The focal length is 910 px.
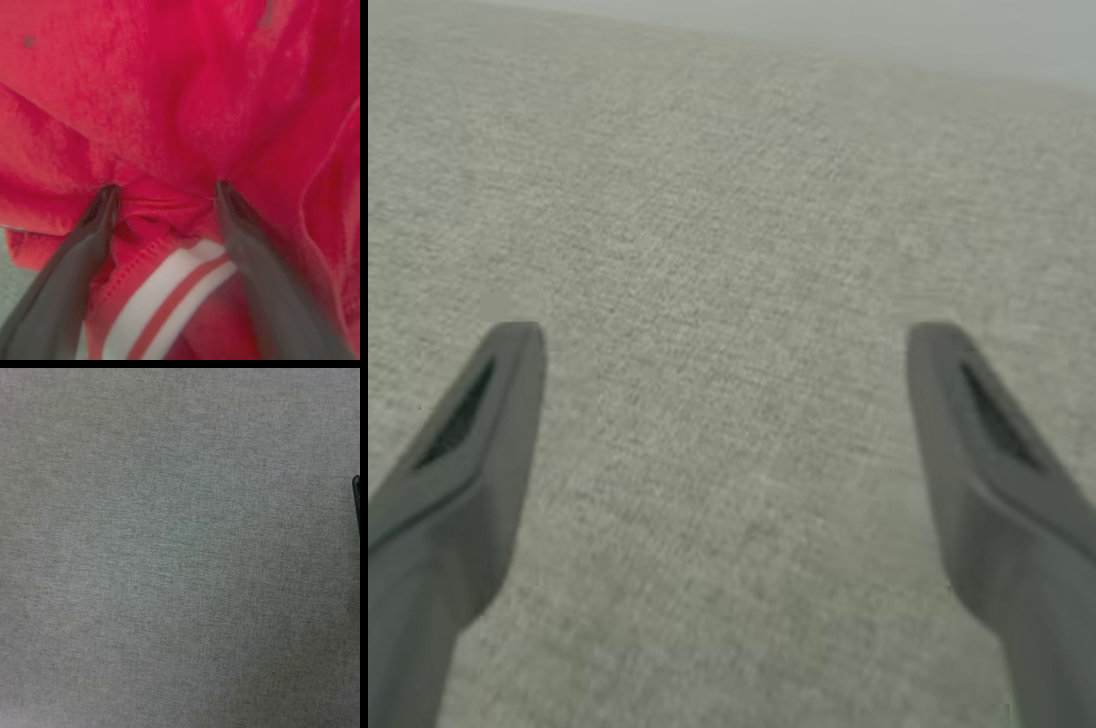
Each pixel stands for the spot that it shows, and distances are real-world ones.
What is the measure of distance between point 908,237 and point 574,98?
0.12m

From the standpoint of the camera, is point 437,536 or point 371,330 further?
point 371,330

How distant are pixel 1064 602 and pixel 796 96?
0.21 meters

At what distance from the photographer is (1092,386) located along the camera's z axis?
0.16m

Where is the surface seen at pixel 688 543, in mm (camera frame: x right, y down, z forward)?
(-7, 27, 139)

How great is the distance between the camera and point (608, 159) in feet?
0.74

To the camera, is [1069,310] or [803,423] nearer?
[803,423]

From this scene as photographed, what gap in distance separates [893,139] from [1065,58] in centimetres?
24.5

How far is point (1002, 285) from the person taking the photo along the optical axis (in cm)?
18.2

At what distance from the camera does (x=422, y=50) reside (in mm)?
294

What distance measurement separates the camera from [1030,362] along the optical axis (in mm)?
165

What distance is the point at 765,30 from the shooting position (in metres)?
0.49

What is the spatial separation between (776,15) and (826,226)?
0.32m

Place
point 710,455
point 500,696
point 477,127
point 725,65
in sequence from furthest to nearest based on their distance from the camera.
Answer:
point 725,65
point 477,127
point 710,455
point 500,696

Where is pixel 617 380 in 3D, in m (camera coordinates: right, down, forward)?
(-0.021, 0.002, 0.165)

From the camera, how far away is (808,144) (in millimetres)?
232

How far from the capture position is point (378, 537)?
0.08m

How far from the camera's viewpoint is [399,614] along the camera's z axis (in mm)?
73

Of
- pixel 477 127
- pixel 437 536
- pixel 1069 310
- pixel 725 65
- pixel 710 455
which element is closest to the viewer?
pixel 437 536

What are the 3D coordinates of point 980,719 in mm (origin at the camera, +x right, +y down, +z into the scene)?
(32, 45, 118)

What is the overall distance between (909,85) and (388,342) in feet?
0.57

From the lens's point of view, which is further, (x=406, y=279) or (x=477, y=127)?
(x=477, y=127)

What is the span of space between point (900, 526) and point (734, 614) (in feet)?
0.10
